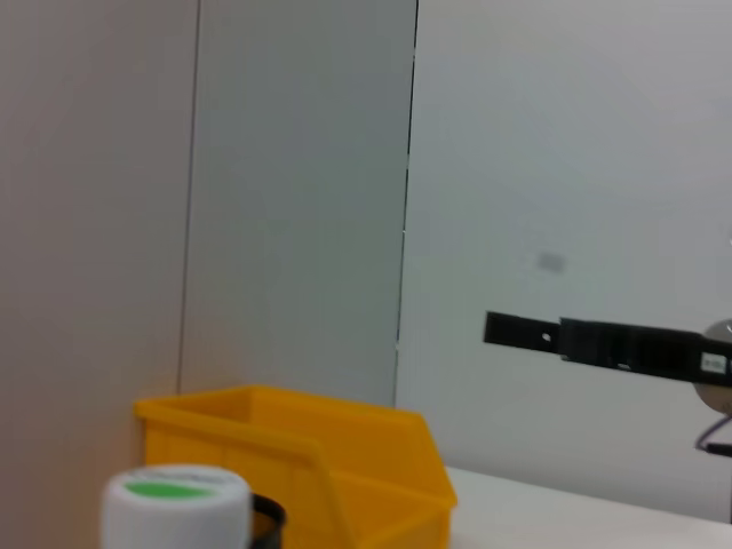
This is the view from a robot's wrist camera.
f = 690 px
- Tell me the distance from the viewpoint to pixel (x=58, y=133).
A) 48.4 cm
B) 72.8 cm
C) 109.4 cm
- A)
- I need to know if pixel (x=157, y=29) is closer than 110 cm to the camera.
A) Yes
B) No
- A)
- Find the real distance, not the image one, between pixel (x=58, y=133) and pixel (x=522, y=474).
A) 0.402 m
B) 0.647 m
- B)
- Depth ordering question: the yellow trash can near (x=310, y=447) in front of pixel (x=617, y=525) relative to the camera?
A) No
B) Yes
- B)
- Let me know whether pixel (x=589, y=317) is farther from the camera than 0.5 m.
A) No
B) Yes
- B)
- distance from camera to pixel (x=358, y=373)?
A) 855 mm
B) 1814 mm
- A)
